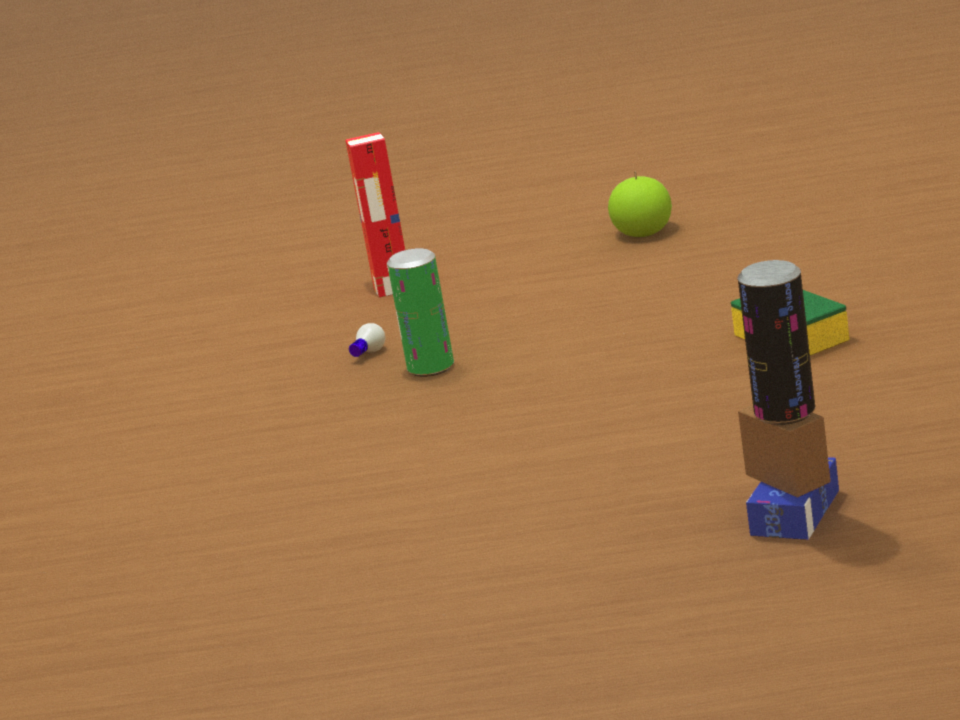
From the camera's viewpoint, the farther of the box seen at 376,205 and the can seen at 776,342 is the box.
